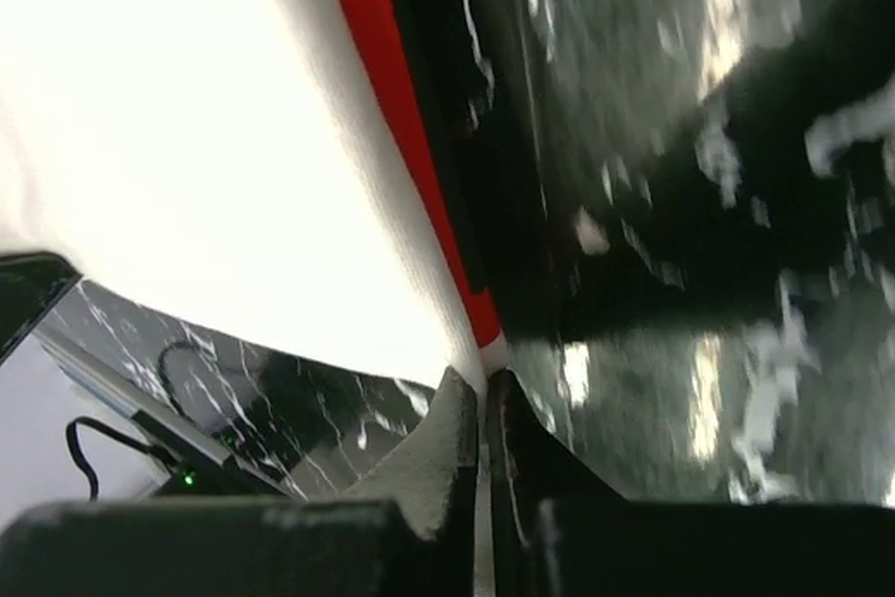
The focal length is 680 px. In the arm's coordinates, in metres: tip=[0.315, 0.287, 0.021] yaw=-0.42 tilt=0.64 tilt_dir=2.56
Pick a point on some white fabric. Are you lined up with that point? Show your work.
White fabric: at (159, 116)
Spot straight below the gripper: (515, 349)
Error right in the picture ≈ -0.089 m
Error up in the picture ≈ 0.039 m
Picture right, in the arm's axes = (cos(yaw), sin(yaw)) = (cos(-0.42), sin(-0.42)) = (0.913, -0.408)
Picture up, in the arm's axes = (-sin(yaw), cos(yaw)) = (0.408, 0.913)
Move = error right × picture right + error up × picture up = -0.089 × (0.913, -0.408) + 0.039 × (0.408, 0.913) = (-0.065, 0.072) m
Goal = tip + move = (0.315, 0.287) + (-0.065, 0.072) = (0.250, 0.359) m
Length of the move = √((-0.065)² + 0.072²) = 0.097 m
Lined up (within 0.02 m)? 0.097 ≥ 0.02, so no
